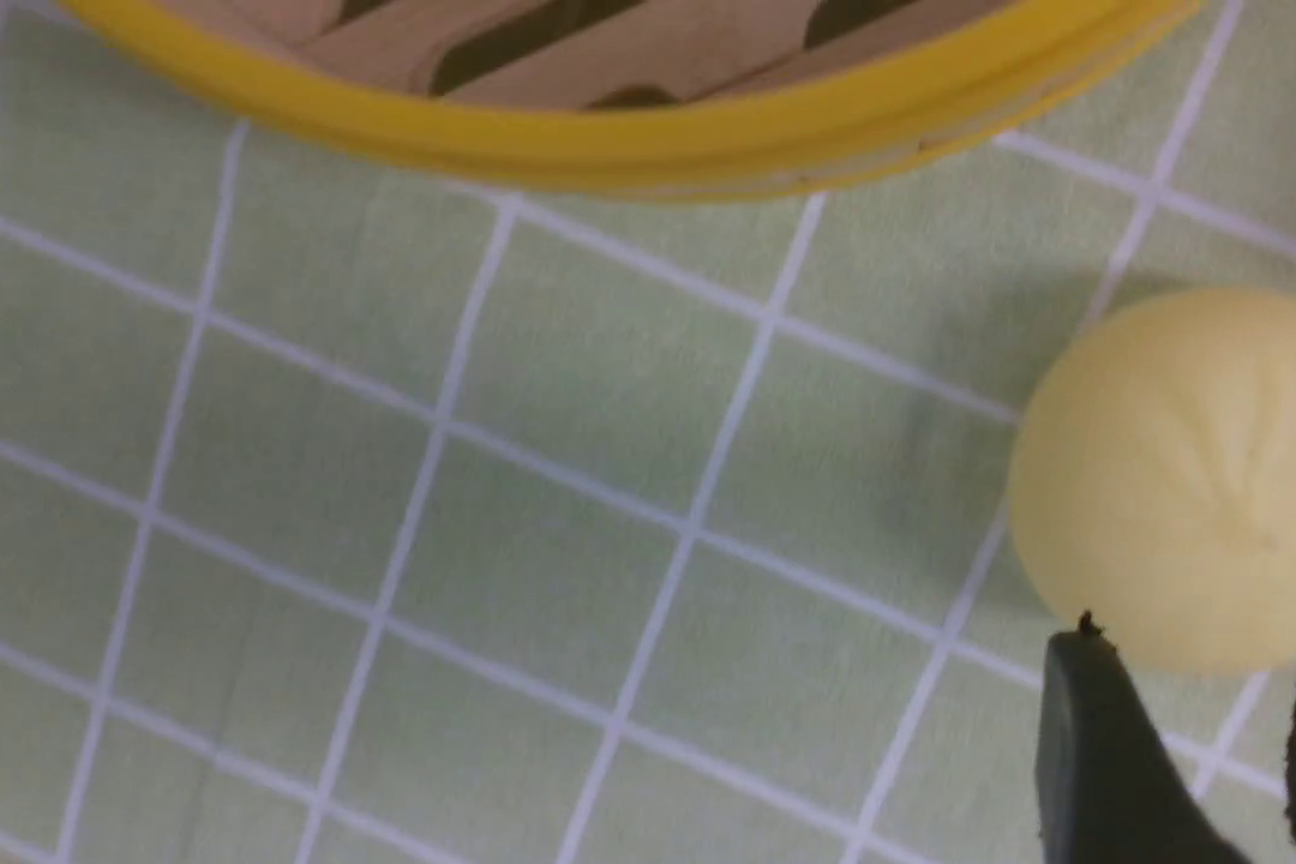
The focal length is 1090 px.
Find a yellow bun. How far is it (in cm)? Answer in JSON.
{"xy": [1217, 481], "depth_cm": 14.7}
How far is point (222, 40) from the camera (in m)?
0.14
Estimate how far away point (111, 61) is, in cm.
21.2
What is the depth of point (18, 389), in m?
0.23
